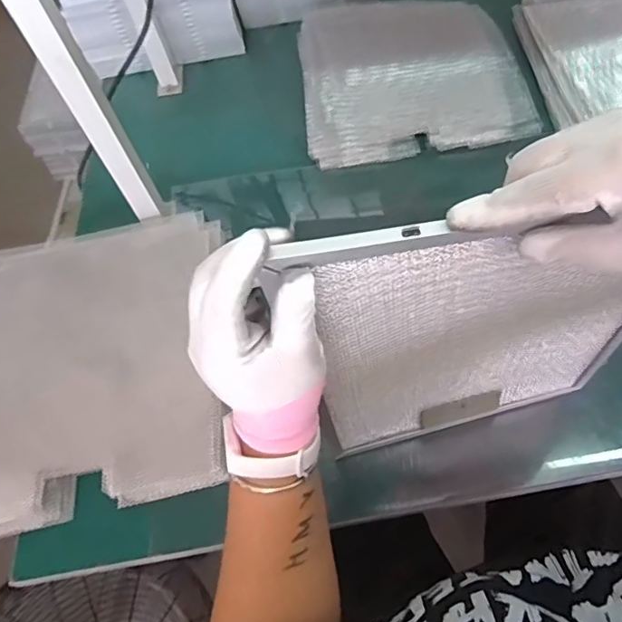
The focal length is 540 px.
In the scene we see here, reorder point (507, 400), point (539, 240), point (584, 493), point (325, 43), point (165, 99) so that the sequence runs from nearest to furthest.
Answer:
point (539, 240), point (507, 400), point (584, 493), point (325, 43), point (165, 99)

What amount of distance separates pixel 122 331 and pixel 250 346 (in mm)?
367

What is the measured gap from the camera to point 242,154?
1.073m

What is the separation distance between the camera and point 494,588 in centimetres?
32.4

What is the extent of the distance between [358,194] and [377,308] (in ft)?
3.512

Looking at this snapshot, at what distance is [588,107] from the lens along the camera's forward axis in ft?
2.351

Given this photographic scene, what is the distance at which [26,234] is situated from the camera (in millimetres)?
1913

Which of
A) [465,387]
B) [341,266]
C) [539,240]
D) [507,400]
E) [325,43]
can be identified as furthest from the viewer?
[325,43]

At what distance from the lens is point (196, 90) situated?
39.34 inches

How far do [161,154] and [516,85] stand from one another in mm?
640

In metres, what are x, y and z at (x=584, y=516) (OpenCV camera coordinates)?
(0.356, 0.264, 0.653)

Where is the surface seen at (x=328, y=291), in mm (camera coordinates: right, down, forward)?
(14, -13, 329)

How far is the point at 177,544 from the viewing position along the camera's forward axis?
1.925 feet

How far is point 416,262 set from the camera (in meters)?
0.306

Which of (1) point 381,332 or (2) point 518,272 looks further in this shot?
(1) point 381,332

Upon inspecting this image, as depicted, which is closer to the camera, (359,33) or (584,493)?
(584,493)

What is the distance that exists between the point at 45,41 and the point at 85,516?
1.537ft

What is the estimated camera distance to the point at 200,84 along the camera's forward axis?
0.998 m

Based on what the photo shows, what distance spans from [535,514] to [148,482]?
0.481 metres

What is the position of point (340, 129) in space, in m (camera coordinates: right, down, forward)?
(0.049, -0.253, 0.747)

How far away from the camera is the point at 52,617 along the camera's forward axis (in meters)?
0.896

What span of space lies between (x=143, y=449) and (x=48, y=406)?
0.103 m

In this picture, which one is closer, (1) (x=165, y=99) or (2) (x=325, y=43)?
(2) (x=325, y=43)
